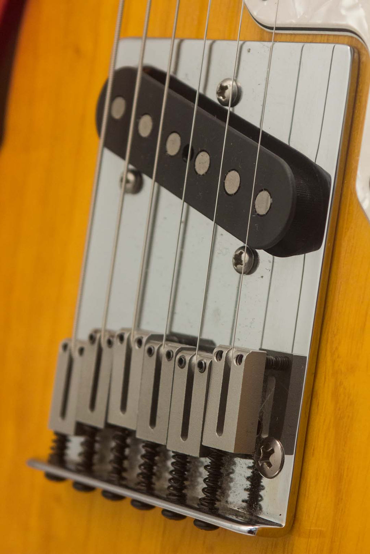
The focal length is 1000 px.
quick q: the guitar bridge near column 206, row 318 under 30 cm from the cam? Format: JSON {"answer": true}
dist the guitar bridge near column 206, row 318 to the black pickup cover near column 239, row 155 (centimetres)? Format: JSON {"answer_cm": 3.5}
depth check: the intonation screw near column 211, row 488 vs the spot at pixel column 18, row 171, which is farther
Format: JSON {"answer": "spot at pixel column 18, row 171"}
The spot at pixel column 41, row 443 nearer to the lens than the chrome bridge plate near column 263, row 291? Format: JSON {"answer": false}
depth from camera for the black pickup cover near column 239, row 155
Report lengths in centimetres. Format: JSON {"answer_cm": 20.8}
